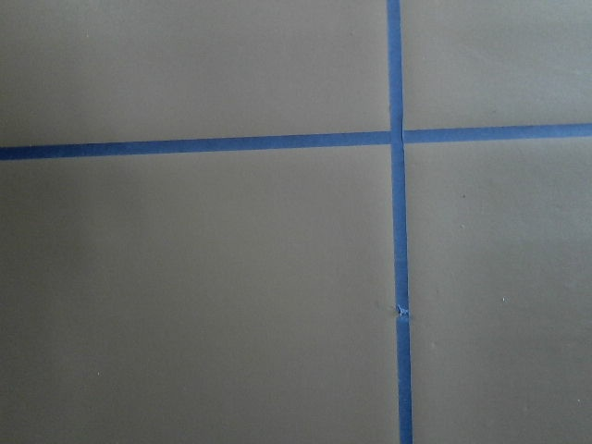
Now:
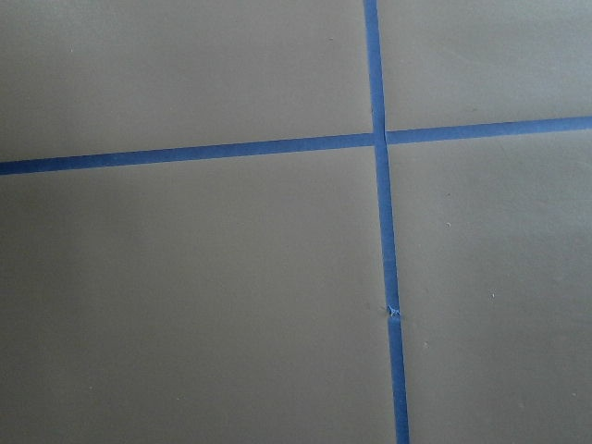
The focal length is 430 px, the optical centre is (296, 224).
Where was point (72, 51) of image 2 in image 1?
[88, 36]
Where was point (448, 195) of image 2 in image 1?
[463, 197]
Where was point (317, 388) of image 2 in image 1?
[323, 384]
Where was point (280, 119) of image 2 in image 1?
[297, 114]
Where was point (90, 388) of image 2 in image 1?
[97, 375]
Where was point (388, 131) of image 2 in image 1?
[405, 130]
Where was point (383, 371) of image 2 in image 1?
[389, 370]
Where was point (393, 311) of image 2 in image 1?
[402, 310]
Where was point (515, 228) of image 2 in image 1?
[529, 233]
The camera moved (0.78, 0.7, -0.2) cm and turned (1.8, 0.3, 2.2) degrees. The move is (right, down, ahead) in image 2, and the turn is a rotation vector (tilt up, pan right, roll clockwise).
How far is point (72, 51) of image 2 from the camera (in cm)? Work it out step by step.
Match in image 1: (88, 36)
Lens distortion: small
With the camera's turn undone = (88, 36) rotated by (-1.8, -0.3, -2.2) degrees = (81, 59)
Shift in x = 81 - 72 = 9 px, too small to triangulate
Depth by eye: about 32.6 cm
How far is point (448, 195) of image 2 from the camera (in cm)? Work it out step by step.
Match in image 1: (463, 197)
Lens distortion: small
With the camera's turn undone = (463, 197) rotated by (-1.8, -0.3, -2.2) degrees = (459, 204)
Shift in x = 459 - 448 = 11 px
Pixels from centre = 459 - 296 = 163 px
Depth = (focal length * move right - pixels from centre * move ahead) / shift = (430 * 0.78 - 163 * (-0.2)) / 11 = (335.4 - (-32.6)) / 11 = 368 / 11 = 33.5 cm
